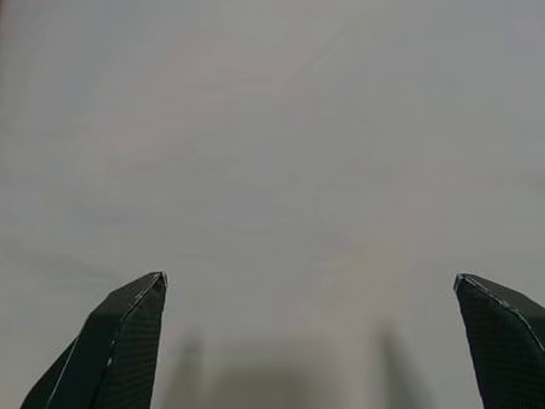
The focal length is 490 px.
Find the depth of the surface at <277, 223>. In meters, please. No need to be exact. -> 0.21 m
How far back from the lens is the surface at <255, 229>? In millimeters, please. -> 209 mm
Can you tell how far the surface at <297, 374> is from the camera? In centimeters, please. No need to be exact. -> 18 cm
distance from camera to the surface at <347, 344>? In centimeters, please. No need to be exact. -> 18 cm
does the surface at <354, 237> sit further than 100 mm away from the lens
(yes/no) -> yes
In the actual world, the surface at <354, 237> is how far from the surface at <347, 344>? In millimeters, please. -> 43 mm
